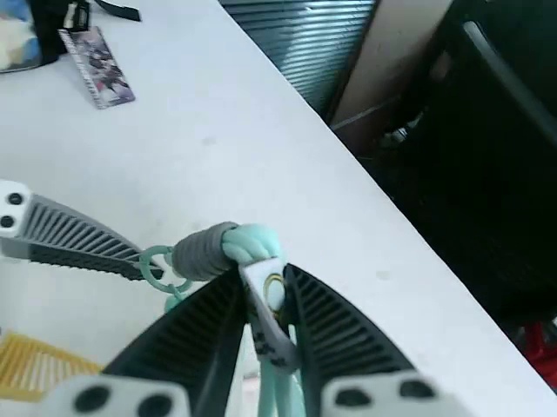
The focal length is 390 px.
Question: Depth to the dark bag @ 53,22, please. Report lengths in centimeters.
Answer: From the lens, the dark bag @ 53,22 is about 44.6 cm away.

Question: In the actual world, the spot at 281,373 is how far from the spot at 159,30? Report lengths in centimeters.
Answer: The direct distance between the spot at 281,373 and the spot at 159,30 works out to 59.3 cm.

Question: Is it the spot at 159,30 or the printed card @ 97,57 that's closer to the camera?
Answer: Looking at the spot at 159,30 and the printed card @ 97,57, what sits nearer the lens is the printed card @ 97,57.

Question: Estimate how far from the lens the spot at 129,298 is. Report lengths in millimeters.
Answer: The spot at 129,298 has a depth from the camera of 374 mm.

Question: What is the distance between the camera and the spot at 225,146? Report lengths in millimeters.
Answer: From the lens, the spot at 225,146 is about 507 mm away.

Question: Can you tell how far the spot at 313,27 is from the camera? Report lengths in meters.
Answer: In this image, the depth of the spot at 313,27 is roughly 1.007 m.

